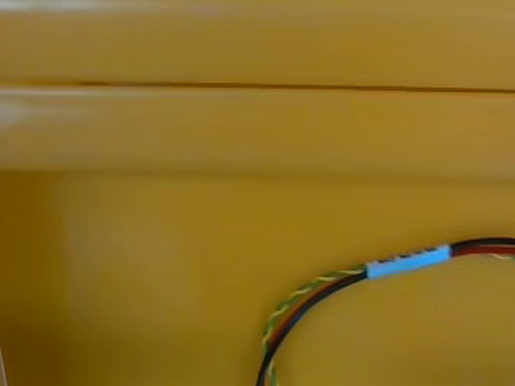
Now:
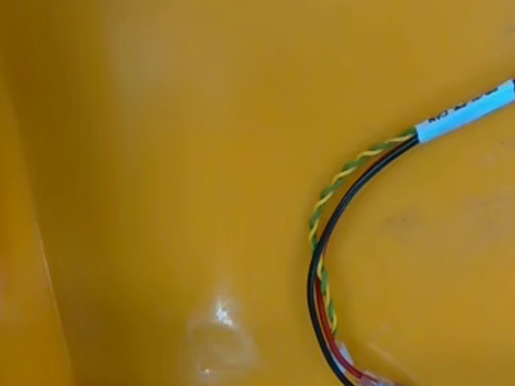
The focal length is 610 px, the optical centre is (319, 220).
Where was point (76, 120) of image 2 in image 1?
out of view
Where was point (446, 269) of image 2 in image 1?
out of view
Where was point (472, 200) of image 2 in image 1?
out of view
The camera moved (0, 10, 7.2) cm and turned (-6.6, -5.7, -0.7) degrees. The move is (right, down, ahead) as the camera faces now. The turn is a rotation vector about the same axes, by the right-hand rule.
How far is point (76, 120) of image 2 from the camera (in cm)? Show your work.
In image 1: out of view, so can't triangulate
Depth by eye ≈ 15.9 cm
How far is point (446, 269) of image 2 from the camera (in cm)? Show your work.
In image 1: out of view, so can't triangulate
Depth by eye ≈ 16.2 cm
